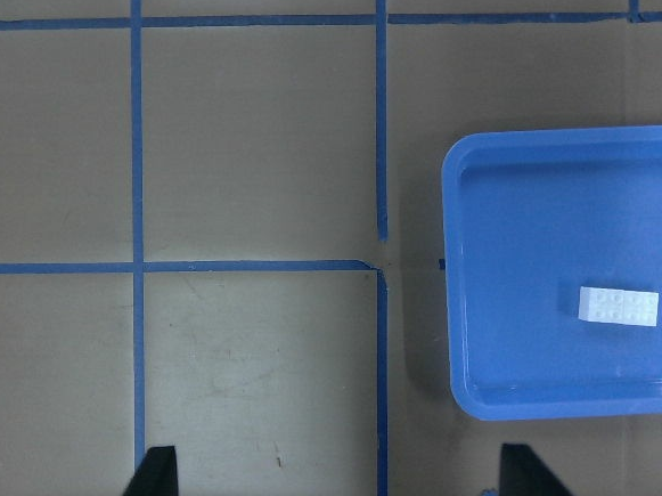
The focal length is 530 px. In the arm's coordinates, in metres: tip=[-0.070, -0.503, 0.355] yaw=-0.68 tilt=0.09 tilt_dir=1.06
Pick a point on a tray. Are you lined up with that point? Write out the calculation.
Tray: at (452, 326)
Where the gripper would land: (319, 314)
Error right in the image: about 0.122 m
Error up in the image: about -0.009 m
Image right, in the arm's axes = (cos(yaw), sin(yaw)) = (cos(-0.68), sin(-0.68)) = (0.778, -0.629)
Image up, in the arm's axes = (-sin(yaw), cos(yaw)) = (0.629, 0.778)
Move = error right * image right + error up * image up = 0.122 * (0.778, -0.629) + (-0.009) * (0.629, 0.778) = (0.089, -0.084) m
Target = tip + move = (-0.070, -0.503) + (0.089, -0.084) = (0.019, -0.587) m
Length of the move = sqrt(0.089^2 + (-0.084)^2) = 0.122 m
Lined up (within 0.02 m)? 0.122 >= 0.02, so no
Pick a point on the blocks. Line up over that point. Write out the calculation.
Blocks: at (616, 305)
Where the gripper would land: (319, 314)
Error right in the image: about 0.280 m
Error up in the image: about 0.008 m
Image right, in the arm's axes = (cos(yaw), sin(yaw)) = (cos(-0.68), sin(-0.68)) = (0.778, -0.629)
Image up, in the arm's axes = (-sin(yaw), cos(yaw)) = (0.629, 0.778)
Move = error right * image right + error up * image up = 0.280 * (0.778, -0.629) + 0.008 * (0.629, 0.778) = (0.223, -0.170) m
Target = tip + move = (-0.070, -0.503) + (0.223, -0.170) = (0.153, -0.673) m
Length of the move = sqrt(0.223^2 + (-0.170)^2) = 0.280 m
Already lined up (within 0.02 m)? 0.280 >= 0.02, so no
